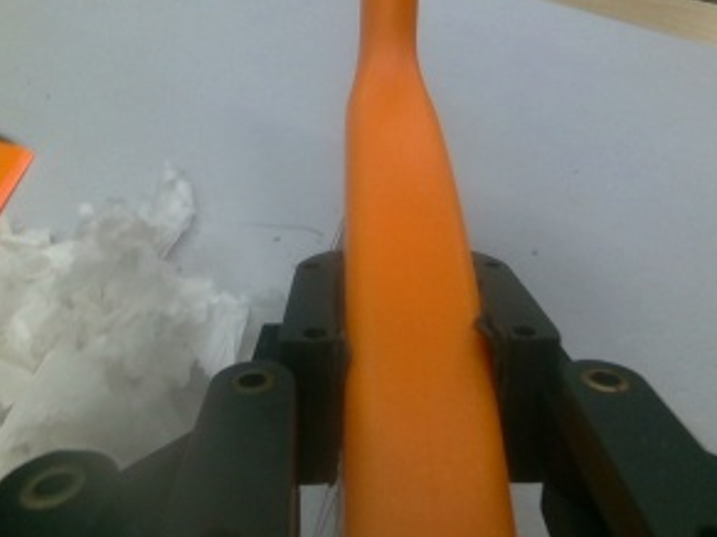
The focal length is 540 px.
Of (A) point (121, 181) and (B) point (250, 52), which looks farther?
(B) point (250, 52)

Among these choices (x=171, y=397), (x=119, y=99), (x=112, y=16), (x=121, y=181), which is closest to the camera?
(x=171, y=397)

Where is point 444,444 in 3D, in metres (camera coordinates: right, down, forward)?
(0.012, 0.024, 0.073)

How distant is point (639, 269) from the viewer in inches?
7.15

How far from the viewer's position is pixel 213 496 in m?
0.051

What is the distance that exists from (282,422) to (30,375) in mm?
125

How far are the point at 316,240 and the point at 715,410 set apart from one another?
131 millimetres

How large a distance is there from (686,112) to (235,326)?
8.45 inches

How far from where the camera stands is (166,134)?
22.7cm

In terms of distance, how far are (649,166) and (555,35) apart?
103mm

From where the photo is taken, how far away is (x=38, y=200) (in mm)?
203

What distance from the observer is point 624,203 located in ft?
0.659

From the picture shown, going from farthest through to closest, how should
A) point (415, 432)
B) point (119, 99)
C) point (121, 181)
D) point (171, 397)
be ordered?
point (119, 99)
point (121, 181)
point (171, 397)
point (415, 432)

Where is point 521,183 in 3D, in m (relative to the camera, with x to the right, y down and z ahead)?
(0.063, -0.033, 0.208)

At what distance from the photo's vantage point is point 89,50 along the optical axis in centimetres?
27.1

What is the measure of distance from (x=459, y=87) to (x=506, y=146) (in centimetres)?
4.5

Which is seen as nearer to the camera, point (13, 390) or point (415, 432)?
point (415, 432)

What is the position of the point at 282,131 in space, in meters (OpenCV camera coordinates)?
(-0.033, -0.058, 0.228)

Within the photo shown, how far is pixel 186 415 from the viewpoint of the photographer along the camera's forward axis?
142 millimetres

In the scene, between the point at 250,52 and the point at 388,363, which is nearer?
the point at 388,363

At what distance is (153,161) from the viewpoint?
0.711 ft

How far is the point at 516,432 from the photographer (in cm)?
7.8

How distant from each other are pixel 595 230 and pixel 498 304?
0.409 feet
